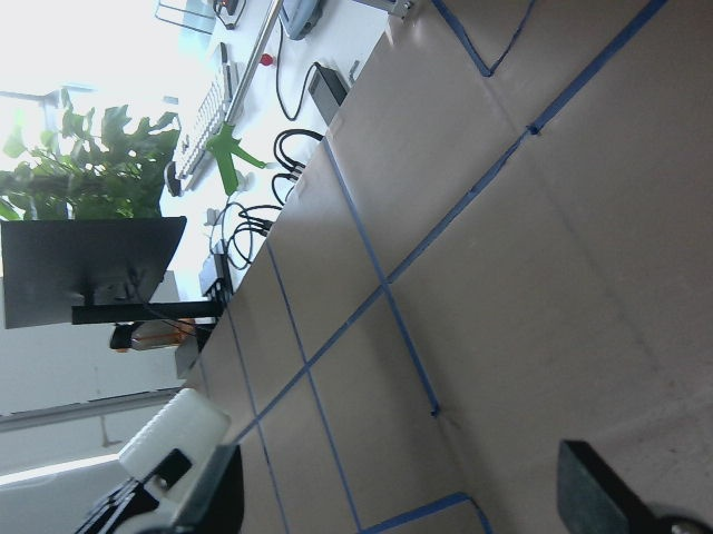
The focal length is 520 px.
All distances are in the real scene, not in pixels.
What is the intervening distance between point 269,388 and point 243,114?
1.960ft

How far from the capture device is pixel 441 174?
1.722ft

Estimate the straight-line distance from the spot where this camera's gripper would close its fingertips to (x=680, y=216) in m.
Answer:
0.287

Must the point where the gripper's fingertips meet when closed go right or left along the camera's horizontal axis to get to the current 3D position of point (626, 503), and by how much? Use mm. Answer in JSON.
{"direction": "right", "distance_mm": 46}

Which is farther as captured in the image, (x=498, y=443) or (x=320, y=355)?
(x=320, y=355)

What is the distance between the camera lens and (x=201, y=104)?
4.217 feet

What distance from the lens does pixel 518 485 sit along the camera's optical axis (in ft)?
1.516

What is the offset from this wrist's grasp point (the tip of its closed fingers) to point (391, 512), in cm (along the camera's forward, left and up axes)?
(46.1, -2.7, -23.7)

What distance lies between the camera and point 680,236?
0.343 meters

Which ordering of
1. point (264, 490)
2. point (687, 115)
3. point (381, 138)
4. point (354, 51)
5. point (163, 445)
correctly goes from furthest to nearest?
point (264, 490)
point (354, 51)
point (381, 138)
point (163, 445)
point (687, 115)

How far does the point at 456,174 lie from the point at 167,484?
1.282 feet

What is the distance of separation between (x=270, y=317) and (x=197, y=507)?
2.541 ft

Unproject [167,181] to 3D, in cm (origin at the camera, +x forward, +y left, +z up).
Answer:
(156.5, 57.7, 25.8)

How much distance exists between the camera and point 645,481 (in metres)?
0.368

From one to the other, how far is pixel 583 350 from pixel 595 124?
174mm

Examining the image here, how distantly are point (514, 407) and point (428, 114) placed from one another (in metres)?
0.301

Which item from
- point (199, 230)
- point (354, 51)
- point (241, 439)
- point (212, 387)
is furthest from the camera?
point (199, 230)

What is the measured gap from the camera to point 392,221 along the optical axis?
1.946 ft

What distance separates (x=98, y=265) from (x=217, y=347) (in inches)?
11.59

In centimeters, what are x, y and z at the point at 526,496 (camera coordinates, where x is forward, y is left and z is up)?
(45.6, -14.8, -20.3)

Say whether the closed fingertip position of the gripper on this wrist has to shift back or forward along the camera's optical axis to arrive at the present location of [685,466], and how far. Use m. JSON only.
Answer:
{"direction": "forward", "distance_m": 0.186}

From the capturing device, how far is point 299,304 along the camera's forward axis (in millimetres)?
792

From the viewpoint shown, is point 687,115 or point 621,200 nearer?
point 687,115

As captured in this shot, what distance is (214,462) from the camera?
0.133 metres

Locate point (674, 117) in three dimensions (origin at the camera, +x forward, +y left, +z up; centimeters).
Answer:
(34.3, -21.0, 10.0)

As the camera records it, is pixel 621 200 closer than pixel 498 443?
Yes

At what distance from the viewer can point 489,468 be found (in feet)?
1.608
